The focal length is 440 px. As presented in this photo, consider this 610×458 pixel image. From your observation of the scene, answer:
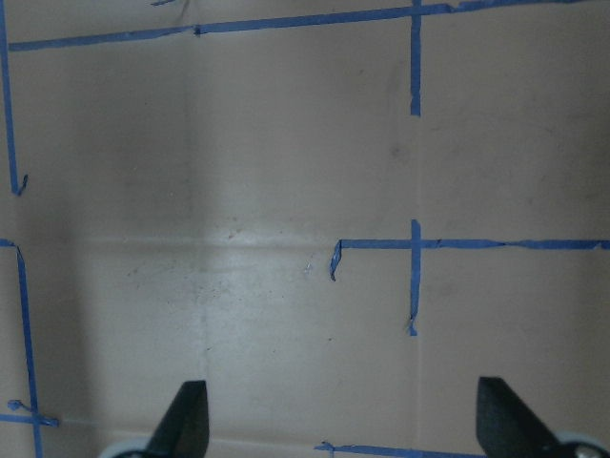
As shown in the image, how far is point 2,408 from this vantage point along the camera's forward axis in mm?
593

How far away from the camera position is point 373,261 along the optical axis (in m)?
0.485

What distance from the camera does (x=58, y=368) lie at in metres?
0.570

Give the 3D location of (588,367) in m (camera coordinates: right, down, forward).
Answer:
(0.293, 0.145, 0.459)

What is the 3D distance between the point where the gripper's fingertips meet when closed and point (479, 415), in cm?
4.7

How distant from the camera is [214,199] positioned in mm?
508

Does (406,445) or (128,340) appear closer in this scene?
(406,445)

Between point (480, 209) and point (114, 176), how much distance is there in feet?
1.363

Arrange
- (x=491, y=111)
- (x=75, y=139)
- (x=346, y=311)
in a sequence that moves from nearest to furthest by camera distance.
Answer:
1. (x=491, y=111)
2. (x=346, y=311)
3. (x=75, y=139)

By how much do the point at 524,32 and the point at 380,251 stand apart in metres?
0.260

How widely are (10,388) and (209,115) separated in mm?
453

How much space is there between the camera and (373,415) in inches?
19.89

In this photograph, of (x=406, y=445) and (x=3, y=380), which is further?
(x=3, y=380)

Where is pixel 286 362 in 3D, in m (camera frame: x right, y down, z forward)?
(-0.024, 0.155, 0.516)

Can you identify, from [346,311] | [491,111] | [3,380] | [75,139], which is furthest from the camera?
[3,380]

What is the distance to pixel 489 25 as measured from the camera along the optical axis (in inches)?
17.28

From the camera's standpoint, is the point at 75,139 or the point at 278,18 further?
the point at 75,139

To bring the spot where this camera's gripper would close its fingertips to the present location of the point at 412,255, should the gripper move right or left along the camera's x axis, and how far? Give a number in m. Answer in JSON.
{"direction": "right", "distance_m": 0.101}

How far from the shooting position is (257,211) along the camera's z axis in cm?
50.1

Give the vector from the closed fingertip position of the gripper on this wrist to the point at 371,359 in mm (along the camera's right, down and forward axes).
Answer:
(60, 89, 338)

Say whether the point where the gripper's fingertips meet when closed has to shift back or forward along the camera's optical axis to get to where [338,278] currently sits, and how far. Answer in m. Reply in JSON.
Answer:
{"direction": "forward", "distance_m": 0.334}

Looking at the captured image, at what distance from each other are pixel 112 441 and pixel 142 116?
0.411 m

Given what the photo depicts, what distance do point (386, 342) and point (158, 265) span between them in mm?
280

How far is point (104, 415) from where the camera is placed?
0.567 metres

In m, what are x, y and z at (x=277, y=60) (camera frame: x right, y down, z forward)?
(-0.032, -0.182, 0.479)

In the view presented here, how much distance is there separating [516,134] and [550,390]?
0.894 ft

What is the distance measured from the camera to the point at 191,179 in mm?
510
